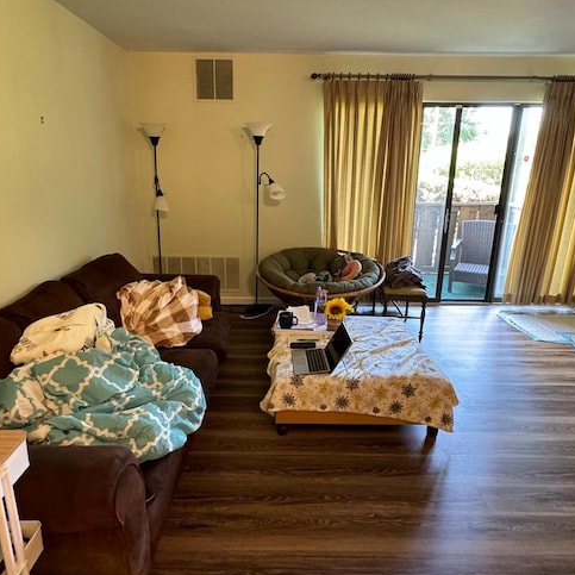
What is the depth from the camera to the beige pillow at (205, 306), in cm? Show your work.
Edge pixels: (201, 290), (205, 321)
Physical span across the view ≈ 24.3 cm
Span in the image = √((205 − 201)² + (321 − 290)²) = 31 px
Focal length ≈ 420 px
Distance = focal length × physical span ÷ span in the image = 420 × 24.3 ÷ 31 = 329.2 cm
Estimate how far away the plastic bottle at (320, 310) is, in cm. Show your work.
Edge pixels: (321, 286), (320, 329)
Physical span across the view ≈ 31.4 cm
Span in the image = √((321 − 320)² + (329 − 286)²) = 43 px
Distance = focal length × physical span ÷ span in the image = 420 × 31.4 ÷ 43 = 306.7 cm
